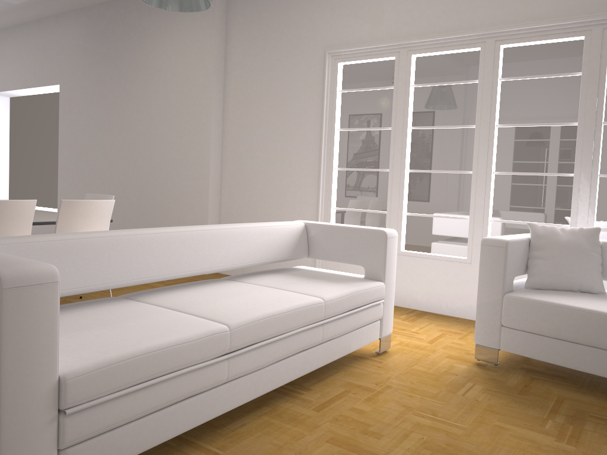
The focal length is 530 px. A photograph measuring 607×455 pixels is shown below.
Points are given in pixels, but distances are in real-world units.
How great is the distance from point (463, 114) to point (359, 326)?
241 centimetres

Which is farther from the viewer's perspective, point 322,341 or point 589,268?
point 589,268

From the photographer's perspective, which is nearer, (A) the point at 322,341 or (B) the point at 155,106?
(A) the point at 322,341

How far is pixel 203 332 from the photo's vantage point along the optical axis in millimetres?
2124

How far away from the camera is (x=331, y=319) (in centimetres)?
291

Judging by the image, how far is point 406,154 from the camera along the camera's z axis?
4955 mm

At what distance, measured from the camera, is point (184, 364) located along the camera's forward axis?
2.03 metres

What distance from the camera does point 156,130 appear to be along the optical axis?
6690 millimetres

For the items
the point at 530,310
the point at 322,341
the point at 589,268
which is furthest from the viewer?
the point at 589,268

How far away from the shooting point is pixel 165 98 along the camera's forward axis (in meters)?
6.58

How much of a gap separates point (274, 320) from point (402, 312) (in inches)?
101

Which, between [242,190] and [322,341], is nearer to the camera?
[322,341]

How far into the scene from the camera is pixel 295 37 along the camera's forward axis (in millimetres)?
5638

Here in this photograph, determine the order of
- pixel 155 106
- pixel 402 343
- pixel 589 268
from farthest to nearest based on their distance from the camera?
1. pixel 155 106
2. pixel 402 343
3. pixel 589 268

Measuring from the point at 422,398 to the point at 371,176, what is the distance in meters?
2.74

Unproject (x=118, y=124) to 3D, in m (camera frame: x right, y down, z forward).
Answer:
(-2.52, -1.25, 7.14)

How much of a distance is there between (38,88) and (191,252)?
6978 mm

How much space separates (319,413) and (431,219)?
2702 millimetres

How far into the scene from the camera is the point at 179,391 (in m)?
2.03

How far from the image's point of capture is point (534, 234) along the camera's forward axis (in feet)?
11.7

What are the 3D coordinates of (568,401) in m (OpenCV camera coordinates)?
(1.46, 1.02, 2.90)

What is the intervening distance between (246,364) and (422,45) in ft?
11.8

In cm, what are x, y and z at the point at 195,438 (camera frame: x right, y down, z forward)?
(-47, 97, 229)
